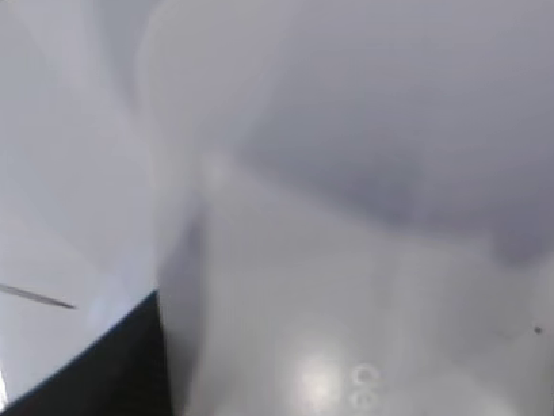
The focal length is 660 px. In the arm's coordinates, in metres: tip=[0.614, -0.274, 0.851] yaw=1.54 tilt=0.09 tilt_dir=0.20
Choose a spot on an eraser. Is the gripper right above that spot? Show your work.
Eraser: pixel (374, 250)
Spot straight below the gripper: (362, 323)
Offset right in the picture ≈ 0.001 m
Offset up in the picture ≈ 0.026 m
Picture right, in the arm's axes = (cos(yaw), sin(yaw)) = (cos(1.54), sin(1.54)) = (0.031, 1.000)
Picture up, in the arm's axes = (-sin(yaw), cos(yaw)) = (-1.000, 0.031)
Move = offset right × picture right + offset up × picture up = 0.001 × (0.031, 1.000) + 0.026 × (-1.000, 0.031) = (-0.026, 0.002) m
Goal = tip + move = (0.614, -0.274) + (-0.026, 0.002) = (0.588, -0.272) m
Length of the move = √((-0.026)² + 0.002²) = 0.026 m
Lined up (within 0.02 m)? 0.026 ≥ 0.02, so no
